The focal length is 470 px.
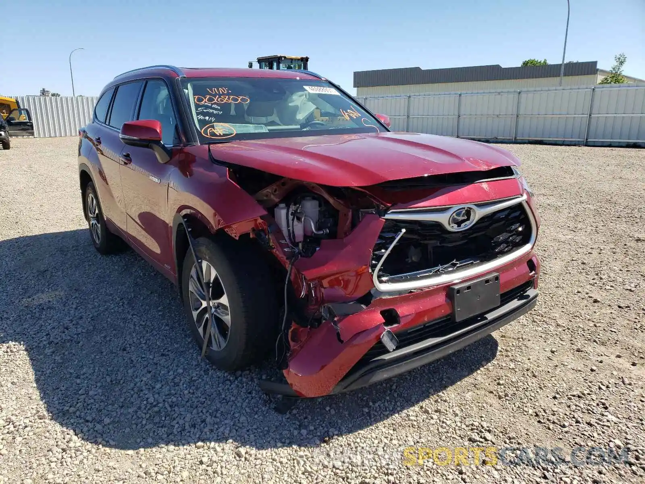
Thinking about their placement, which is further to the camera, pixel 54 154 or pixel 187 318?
pixel 54 154

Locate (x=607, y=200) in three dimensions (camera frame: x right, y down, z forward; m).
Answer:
(4.63, -0.68, 7.61)

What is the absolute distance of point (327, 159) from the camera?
2.40m

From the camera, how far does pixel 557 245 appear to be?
5402mm

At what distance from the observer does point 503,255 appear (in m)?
2.77

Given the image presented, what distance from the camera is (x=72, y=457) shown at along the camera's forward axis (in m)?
2.32

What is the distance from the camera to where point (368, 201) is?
230cm

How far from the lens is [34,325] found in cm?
371

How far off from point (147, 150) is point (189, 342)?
1476mm

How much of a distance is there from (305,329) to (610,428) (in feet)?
5.51

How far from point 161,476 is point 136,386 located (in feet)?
2.72

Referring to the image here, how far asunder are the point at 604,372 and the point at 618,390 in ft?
0.62

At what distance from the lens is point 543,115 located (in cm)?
1938

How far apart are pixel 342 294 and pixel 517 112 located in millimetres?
20289

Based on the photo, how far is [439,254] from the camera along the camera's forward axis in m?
2.62

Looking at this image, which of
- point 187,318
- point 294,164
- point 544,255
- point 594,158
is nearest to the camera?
point 294,164

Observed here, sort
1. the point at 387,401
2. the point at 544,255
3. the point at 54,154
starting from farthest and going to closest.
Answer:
1. the point at 54,154
2. the point at 544,255
3. the point at 387,401

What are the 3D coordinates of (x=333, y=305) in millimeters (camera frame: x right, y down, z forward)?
(53, 303, 2242)

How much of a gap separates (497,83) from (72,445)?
144ft

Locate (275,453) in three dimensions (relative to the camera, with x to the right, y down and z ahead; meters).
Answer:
(-0.23, 1.06, 2.34)

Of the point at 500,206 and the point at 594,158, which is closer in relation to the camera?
the point at 500,206

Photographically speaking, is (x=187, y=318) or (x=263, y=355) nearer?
(x=263, y=355)

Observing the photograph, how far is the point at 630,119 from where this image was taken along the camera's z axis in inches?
693
